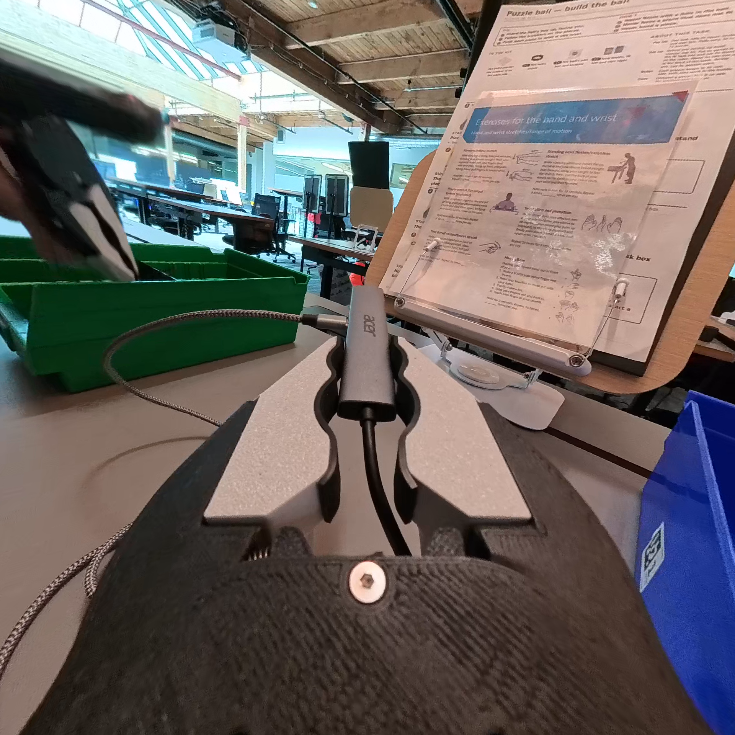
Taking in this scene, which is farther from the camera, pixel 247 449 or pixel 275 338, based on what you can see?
pixel 275 338

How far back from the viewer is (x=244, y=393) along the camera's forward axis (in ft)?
1.076

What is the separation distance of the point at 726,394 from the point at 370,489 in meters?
2.082

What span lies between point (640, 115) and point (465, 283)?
23.3 cm

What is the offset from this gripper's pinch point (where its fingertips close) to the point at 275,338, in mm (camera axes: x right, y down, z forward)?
(-132, -27, 286)

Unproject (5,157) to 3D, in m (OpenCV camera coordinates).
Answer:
(-0.262, -0.152, 0.223)

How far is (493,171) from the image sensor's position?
1.209 ft

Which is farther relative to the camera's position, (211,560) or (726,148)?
(726,148)

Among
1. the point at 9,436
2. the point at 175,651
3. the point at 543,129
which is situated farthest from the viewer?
the point at 543,129

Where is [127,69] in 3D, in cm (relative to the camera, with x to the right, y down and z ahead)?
(-374.5, -464.7, 481.5)

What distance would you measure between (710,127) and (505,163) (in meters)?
0.176

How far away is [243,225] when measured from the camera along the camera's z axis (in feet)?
11.226

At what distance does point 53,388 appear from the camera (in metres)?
0.279

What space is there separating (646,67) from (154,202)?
4.619 meters

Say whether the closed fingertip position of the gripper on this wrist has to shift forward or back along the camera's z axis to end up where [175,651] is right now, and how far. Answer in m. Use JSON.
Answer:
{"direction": "back", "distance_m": 0.110}

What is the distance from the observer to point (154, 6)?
4.582 meters

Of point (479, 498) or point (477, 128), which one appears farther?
point (477, 128)

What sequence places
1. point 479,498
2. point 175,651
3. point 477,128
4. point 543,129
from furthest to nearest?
point 477,128, point 543,129, point 479,498, point 175,651

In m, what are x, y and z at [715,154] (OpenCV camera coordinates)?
(0.321, -0.197, 0.285)

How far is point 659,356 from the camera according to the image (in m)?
0.274

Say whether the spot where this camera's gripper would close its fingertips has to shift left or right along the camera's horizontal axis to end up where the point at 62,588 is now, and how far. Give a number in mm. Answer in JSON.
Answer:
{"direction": "left", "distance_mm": 148}

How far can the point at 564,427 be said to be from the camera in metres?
0.383

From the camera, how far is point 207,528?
0.061 m

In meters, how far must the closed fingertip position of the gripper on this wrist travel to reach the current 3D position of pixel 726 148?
0.399

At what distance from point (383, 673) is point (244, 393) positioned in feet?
1.039

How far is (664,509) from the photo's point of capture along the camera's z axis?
205mm

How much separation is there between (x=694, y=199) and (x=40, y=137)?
54.9 centimetres
